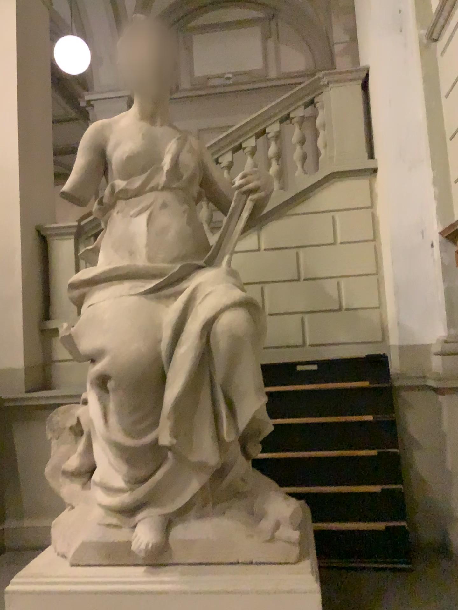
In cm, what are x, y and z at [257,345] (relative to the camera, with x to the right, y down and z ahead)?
(17, 28, 300)

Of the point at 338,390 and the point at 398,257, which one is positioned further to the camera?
the point at 398,257

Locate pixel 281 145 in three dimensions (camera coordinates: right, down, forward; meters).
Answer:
(0.51, -1.45, 4.82)

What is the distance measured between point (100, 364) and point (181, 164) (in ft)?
4.41

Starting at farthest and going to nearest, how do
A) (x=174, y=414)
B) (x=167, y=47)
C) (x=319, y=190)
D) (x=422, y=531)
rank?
(x=319, y=190) → (x=422, y=531) → (x=167, y=47) → (x=174, y=414)

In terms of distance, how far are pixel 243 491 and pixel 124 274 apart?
1.39 m

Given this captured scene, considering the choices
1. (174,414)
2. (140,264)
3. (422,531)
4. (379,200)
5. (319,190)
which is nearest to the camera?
(174,414)

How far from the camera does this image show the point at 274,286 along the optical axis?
4.59 metres

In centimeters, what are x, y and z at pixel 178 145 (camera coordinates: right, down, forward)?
(-31, -96, 320)

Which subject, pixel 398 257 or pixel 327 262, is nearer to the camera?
pixel 398 257

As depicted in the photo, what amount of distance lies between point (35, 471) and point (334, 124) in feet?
13.4

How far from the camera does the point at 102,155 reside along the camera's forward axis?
3096 mm

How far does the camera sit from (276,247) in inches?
181

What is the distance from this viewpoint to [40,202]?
16.3ft

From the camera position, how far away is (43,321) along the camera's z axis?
4762 mm

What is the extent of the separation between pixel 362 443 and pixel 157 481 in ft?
6.23

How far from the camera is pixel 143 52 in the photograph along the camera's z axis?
3.11 meters

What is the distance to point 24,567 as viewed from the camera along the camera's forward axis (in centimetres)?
273

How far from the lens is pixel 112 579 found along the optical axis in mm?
2555

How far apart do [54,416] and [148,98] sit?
83.1 inches

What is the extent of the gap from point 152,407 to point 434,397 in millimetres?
2508

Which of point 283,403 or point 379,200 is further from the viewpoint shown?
point 379,200

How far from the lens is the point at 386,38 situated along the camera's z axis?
4.39 metres
